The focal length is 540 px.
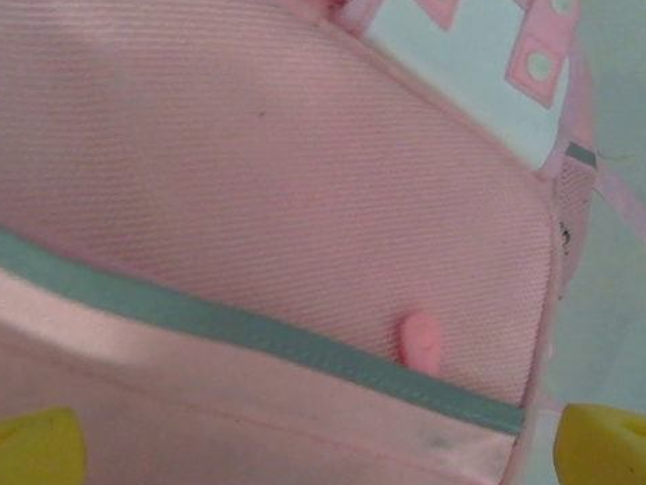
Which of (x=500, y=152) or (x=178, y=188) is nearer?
(x=178, y=188)

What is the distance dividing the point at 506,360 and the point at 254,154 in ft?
0.35

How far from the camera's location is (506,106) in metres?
0.21

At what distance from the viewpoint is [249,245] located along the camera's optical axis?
0.14 metres

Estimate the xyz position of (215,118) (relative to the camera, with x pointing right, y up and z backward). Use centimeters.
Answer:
(-2.9, 3.3, -14.2)

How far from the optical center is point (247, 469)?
0.14 metres

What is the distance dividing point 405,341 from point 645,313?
0.34 metres

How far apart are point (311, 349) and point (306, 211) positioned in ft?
0.13

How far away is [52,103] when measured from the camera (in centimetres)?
12.3

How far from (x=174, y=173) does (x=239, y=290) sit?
3.5 centimetres

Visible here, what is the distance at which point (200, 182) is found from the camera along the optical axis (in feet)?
0.46

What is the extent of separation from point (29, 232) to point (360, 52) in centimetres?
10.9

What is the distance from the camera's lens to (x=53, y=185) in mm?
121

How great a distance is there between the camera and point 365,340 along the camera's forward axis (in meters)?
0.16

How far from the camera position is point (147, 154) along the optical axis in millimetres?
133

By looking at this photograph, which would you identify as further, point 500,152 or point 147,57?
point 500,152

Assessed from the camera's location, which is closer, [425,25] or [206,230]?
[206,230]

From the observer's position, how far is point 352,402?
0.15m

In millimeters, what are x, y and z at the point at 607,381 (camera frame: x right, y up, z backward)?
(204, -99, -386)

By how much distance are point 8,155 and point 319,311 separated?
8.8 centimetres

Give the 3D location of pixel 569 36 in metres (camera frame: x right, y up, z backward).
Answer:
(0.106, 0.089, -0.230)
